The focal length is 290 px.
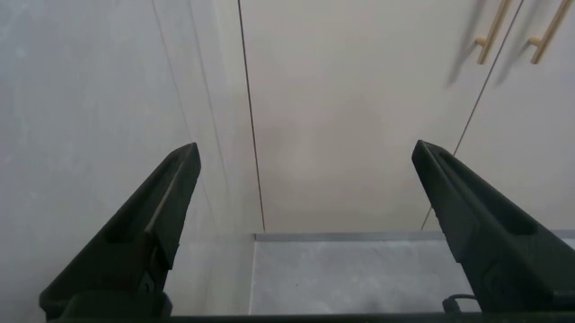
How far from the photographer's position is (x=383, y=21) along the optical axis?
403 millimetres

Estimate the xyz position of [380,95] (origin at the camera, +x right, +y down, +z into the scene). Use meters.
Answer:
(0.153, -0.116, 0.479)

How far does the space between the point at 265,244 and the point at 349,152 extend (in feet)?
1.25

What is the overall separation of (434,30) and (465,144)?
0.754 ft

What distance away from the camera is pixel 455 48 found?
16.52 inches

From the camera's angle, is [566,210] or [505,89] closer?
[505,89]

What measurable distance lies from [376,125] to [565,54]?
0.27 meters

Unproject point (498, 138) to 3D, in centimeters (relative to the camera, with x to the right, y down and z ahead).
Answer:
(37.4, -4.8, 51.2)

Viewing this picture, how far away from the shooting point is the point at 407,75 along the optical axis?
0.45 metres

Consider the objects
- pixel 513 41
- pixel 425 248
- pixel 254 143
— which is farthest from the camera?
pixel 425 248

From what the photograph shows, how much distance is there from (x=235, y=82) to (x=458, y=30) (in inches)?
13.35

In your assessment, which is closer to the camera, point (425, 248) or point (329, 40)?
point (329, 40)

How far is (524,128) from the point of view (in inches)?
19.33

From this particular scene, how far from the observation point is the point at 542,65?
0.42 m

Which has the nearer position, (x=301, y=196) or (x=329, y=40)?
(x=329, y=40)

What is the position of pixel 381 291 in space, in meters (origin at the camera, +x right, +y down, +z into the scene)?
(0.234, 0.313, 0.723)

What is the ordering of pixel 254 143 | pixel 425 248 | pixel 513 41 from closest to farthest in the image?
pixel 513 41
pixel 254 143
pixel 425 248

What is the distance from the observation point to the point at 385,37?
0.42 m

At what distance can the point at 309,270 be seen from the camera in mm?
752

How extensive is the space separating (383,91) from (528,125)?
0.26 metres

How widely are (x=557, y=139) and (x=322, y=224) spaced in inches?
18.97

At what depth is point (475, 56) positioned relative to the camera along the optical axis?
42.7 centimetres

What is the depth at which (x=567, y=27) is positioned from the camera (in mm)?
382
